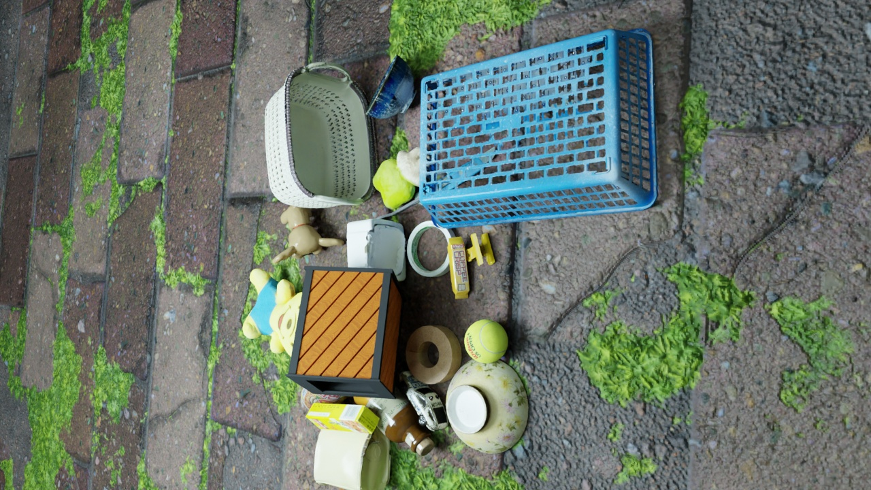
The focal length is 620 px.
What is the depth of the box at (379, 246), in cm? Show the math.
Opposite edges: (398, 223), (398, 281)
Physical size ~ 9.7 cm
Size in pixels = 281 - 223 = 58 px
Distance = focal length * physical size / size in pixels = 620 * 9.7 / 58 = 103.7 cm
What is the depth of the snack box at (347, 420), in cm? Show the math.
Opposite edges: (306, 413), (379, 420)
Physical size ~ 12.1 cm
Size in pixels = sqrt((379 - 306)**2 + (420 - 413)**2) = 73 px
Distance = focal length * physical size / size in pixels = 620 * 12.1 / 73 = 102.8 cm
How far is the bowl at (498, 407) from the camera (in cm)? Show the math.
Opposite edges: (493, 362), (493, 454)
Physical size ~ 13.9 cm
Size in pixels = 454 - 362 = 92 px
Distance = focal length * physical size / size in pixels = 620 * 13.9 / 92 = 93.7 cm
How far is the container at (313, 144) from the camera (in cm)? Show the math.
Opposite edges: (319, 61), (319, 208)
Physical size ~ 26.1 cm
Size in pixels = 208 - 61 = 147 px
Distance = focal length * physical size / size in pixels = 620 * 26.1 / 147 = 110.1 cm
